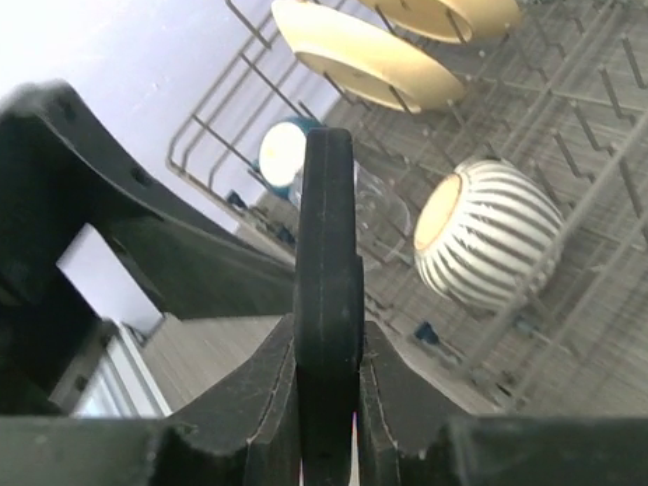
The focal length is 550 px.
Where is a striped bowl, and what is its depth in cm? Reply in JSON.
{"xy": [491, 231], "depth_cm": 34.2}
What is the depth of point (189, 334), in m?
0.69
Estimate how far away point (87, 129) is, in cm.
18.8
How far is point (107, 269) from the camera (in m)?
0.72
